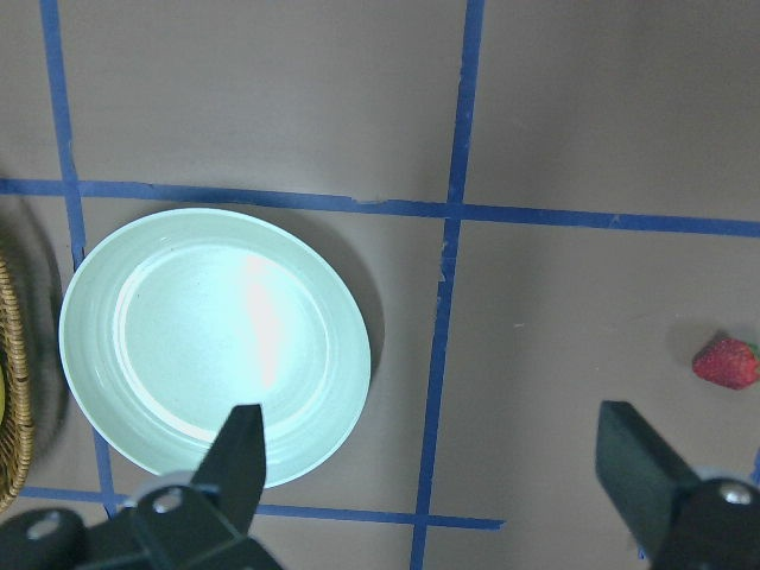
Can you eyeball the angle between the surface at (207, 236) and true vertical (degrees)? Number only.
61
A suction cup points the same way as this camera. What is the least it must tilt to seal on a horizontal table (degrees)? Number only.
19
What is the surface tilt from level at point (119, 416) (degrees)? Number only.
37
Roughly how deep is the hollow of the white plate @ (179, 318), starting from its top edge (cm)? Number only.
2
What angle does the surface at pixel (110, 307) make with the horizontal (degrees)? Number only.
23
